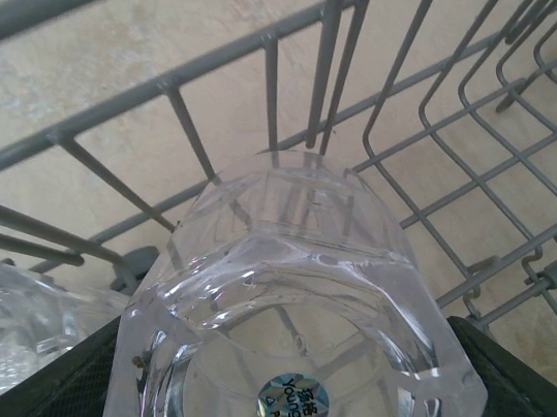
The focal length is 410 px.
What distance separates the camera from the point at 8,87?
0.924 ft

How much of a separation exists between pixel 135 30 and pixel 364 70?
6.67 inches

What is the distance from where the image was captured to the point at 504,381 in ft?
0.239

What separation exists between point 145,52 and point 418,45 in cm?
19.9

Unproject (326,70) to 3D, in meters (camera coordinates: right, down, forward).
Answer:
(0.015, -0.045, 0.131)

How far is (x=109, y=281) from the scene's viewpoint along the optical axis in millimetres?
246

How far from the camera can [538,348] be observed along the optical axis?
23.8 cm

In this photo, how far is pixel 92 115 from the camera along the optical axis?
101 millimetres

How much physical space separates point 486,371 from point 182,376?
2.28 inches

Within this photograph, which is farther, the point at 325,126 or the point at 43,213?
the point at 43,213

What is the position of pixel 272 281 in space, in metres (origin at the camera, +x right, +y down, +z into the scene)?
(-0.001, 0.013, 0.075)

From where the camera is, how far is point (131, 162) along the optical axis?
0.268m

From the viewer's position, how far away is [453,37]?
29.8cm

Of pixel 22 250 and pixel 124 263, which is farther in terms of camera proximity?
pixel 124 263

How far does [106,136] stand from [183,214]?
77mm

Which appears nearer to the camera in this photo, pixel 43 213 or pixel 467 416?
pixel 467 416

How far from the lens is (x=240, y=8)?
302 mm
